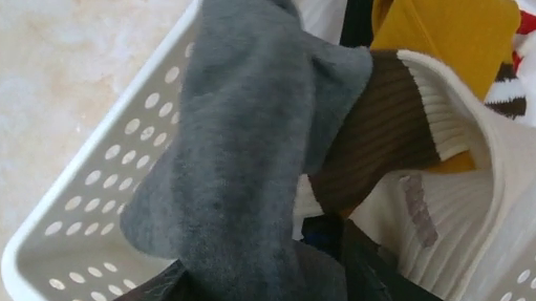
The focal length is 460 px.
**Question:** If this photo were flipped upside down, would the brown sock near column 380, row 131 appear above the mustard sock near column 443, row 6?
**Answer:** yes

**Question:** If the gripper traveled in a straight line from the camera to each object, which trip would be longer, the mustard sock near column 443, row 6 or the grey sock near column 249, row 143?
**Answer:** the mustard sock

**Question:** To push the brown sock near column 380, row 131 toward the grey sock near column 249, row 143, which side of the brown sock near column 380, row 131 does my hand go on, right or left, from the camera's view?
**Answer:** right

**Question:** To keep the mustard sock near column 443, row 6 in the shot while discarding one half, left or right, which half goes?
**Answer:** left

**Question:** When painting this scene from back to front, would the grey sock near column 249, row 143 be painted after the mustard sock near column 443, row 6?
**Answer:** yes

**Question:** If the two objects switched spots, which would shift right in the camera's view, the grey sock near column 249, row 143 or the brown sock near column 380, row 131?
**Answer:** the grey sock

